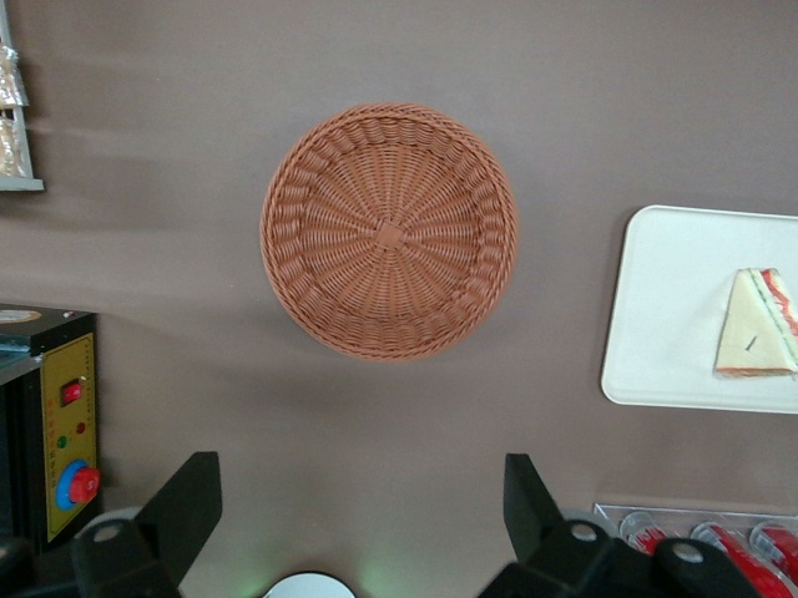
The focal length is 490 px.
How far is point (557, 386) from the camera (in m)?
0.655
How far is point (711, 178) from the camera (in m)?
0.603
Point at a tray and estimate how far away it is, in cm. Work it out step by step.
Position in the image: (682, 258)
Edge pixels: (698, 408), (709, 210)
Size in pixels = sqrt((709 - 698)^2 + (408 - 210)^2) = 198 px
Actual size: about 26.9 cm
Distance = focal length * actual size / size in pixels = 490 * 26.9 / 198 = 66.6 cm
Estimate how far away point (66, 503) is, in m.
0.573
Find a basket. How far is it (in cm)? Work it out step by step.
Position in the image: (389, 227)
Edge pixels: (389, 104), (389, 360)
Size in pixels = 360 - 104 = 256 px
Actual size: about 29.0 cm
Distance = focal length * actual size / size in pixels = 490 * 29.0 / 256 = 55.5 cm
